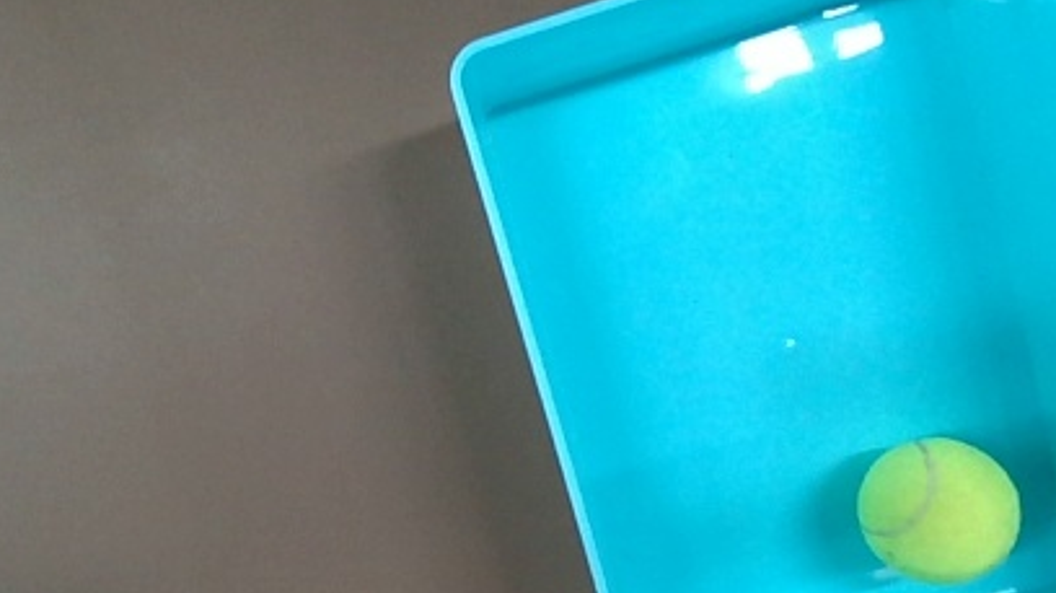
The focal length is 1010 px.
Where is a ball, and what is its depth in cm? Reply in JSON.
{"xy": [940, 508], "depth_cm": 42.5}
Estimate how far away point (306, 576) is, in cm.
50.3
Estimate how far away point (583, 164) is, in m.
0.473
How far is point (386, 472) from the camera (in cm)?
49.5
